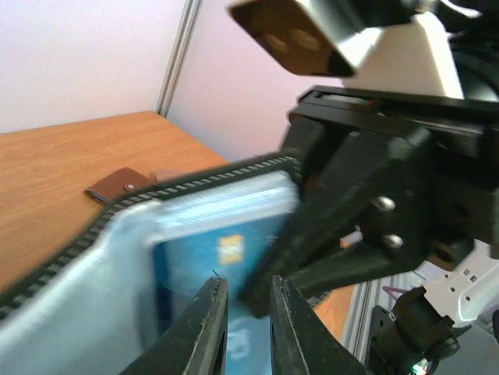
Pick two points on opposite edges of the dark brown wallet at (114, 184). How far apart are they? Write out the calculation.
Real size: about 10.6 cm
Opposite edges: (88, 196), (140, 174)
Size in pixels = sqrt((140 - 88)^2 + (196 - 174)^2) = 56 px
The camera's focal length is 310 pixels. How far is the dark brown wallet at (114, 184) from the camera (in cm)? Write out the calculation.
Depth = focal length * real size / size in pixels = 310 * 10.6 / 56 = 58.7 cm
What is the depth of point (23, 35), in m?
0.508
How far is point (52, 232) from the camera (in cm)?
44.3
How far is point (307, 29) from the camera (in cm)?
9.5
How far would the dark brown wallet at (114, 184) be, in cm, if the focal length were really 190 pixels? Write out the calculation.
Depth = focal length * real size / size in pixels = 190 * 10.6 / 56 = 36.0 cm
